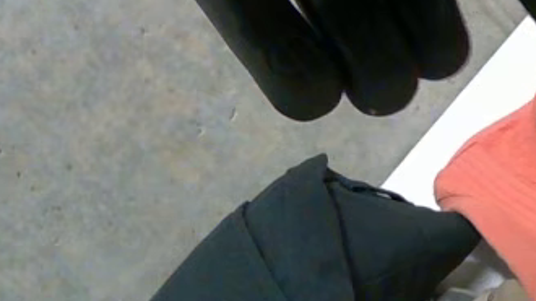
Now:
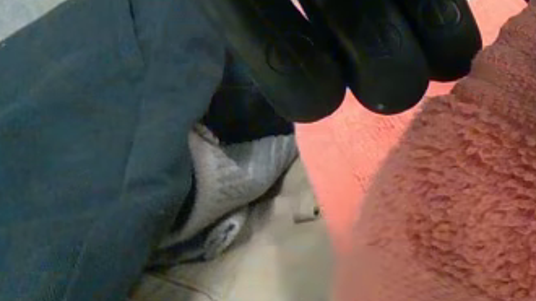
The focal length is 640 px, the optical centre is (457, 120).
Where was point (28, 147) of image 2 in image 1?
out of view
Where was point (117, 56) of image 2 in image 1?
[264, 300]
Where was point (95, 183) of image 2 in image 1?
out of view
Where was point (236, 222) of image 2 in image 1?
out of view
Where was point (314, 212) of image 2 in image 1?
out of view
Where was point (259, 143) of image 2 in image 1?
out of view
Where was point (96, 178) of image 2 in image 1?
out of view
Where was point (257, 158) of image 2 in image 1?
out of view
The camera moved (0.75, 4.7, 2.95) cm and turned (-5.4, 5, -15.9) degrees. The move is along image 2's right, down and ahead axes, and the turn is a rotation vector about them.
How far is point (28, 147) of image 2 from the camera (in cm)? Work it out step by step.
In image 1: out of view, so can't triangulate
Depth: about 20.7 cm
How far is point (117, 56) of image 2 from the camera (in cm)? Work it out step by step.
In image 1: (264, 300)
Lens distortion: small
Without the rotation = (264, 300) rotated by (5.4, -5, 15.9) degrees = (171, 174)
Parallax in y = 174 - 56 = 118 px
Pixels from centre = 174 - 120 = 54 px
Depth = (focal length * move down - pixels from centre * move ahead) / parallax = (640 * 4.7 - 54 * 2.95) / 118 = (3008 - 159.3) / 118 = 2848.7 / 118 = 24.1 cm
